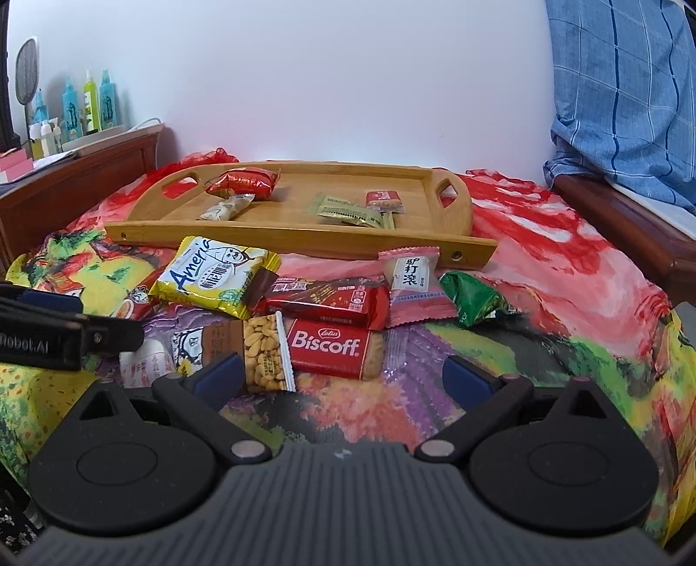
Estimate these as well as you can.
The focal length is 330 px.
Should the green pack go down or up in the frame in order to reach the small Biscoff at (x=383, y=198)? up
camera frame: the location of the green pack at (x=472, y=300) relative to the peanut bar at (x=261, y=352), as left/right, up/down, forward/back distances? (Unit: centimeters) right 12.5 / up 2.6 / forward 2.7
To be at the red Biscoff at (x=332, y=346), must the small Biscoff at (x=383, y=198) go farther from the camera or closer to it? closer
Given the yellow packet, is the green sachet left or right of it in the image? right
